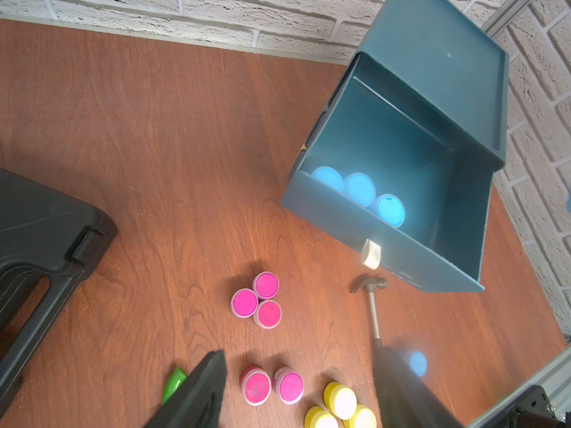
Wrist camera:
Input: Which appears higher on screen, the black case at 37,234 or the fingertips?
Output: The black case at 37,234 is higher in the picture.
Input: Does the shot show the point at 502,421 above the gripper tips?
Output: No.
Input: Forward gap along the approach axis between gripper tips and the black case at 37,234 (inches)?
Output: Roughly 5.3 in ahead of the tips.
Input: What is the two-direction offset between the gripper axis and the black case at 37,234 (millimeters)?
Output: Move the gripper 252 mm left and 26 mm down.
